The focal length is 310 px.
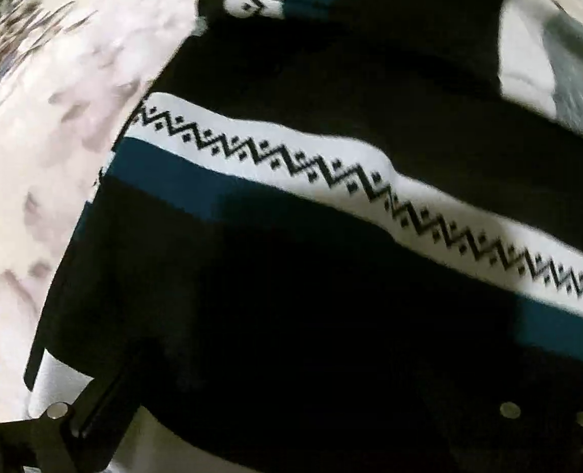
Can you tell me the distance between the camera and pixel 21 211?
126 mm

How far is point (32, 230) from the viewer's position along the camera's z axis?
12.3cm

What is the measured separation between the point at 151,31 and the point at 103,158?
10.3 centimetres

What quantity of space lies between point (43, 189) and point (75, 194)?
2.7 cm

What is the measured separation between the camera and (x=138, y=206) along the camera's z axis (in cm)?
11.1

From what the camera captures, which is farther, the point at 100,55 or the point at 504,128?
the point at 100,55

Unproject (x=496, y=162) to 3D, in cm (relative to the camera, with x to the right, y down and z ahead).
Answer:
(8.2, -3.0, 10.4)

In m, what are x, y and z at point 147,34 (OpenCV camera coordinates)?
(-0.095, -0.136, 0.162)

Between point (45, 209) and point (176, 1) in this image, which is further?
point (176, 1)

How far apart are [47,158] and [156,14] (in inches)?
5.04

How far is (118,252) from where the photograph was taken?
0.352 feet

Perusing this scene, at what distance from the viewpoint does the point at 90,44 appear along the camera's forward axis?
16.7 cm

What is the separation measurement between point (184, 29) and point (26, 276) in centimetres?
17.2

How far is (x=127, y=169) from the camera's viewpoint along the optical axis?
0.115m

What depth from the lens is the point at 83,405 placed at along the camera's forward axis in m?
0.064

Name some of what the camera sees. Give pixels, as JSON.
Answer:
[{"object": "black sweater", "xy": [330, 315]}]

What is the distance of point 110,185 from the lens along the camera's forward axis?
11.4cm
